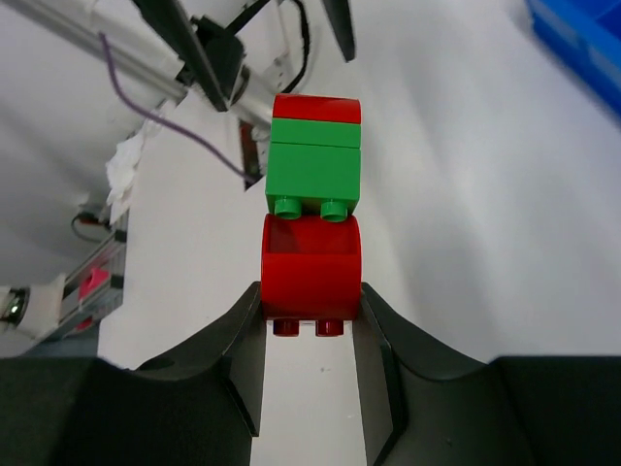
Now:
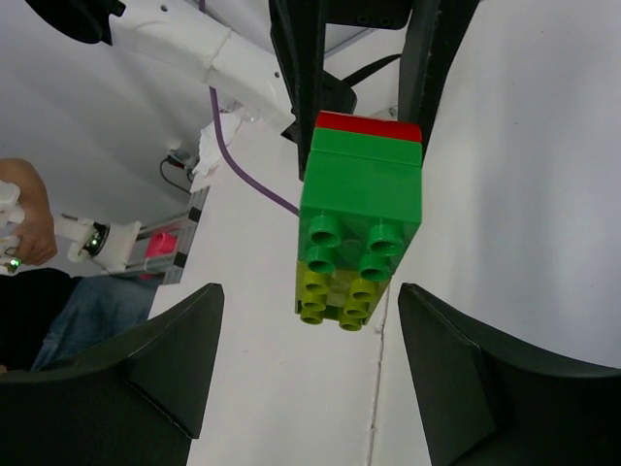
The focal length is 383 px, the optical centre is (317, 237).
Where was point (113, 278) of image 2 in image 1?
[45, 344]
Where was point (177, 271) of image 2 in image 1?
[116, 297]
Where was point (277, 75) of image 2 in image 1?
hidden
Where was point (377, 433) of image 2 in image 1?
hidden
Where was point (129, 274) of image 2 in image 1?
[64, 328]
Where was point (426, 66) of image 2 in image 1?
moved
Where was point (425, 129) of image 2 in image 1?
moved
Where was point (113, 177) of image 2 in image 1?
[21, 258]
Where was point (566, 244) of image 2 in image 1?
[443, 80]
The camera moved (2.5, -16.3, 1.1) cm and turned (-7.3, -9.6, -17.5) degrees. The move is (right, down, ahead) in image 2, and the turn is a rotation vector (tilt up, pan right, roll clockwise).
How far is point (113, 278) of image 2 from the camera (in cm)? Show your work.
Match in image 1: (45, 344)
Lens distortion: small
Without the rotation = (45, 344) rotated by (7.3, 9.6, 17.5) degrees = (124, 218)
Disparity in y = 218 - 278 = -60 px
Pixels from centre = 218 - 237 = -19 px
Depth = (focal length * move down - pixels from centre * move ahead) / disparity = (383 * (-16.3) - (-19) * 1.1) / (-60) = (-6242.9 - (-20.9)) / (-60) = -6222 / (-60) = 103.7 cm
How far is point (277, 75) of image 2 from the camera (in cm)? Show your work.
Match in image 1: hidden, so can't triangulate
Depth by eye ≈ 40.5 cm
